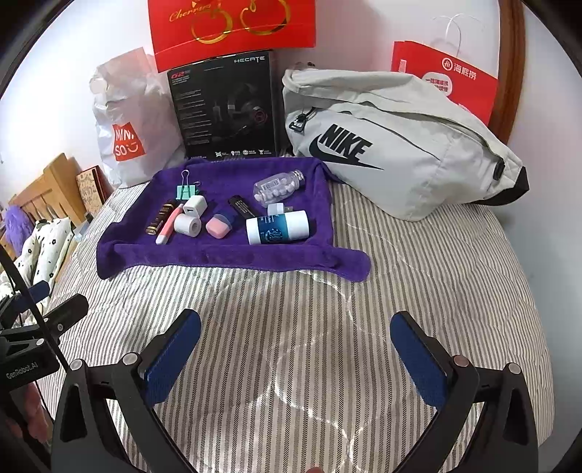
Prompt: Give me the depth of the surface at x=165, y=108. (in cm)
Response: 34.3 cm

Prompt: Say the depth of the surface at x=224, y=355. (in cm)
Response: 20.2 cm

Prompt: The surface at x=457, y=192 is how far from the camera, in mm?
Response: 251 mm

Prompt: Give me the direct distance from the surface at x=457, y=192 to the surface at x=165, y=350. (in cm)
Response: 35.5 cm

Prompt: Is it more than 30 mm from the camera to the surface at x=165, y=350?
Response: yes

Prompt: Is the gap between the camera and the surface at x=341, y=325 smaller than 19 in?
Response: yes

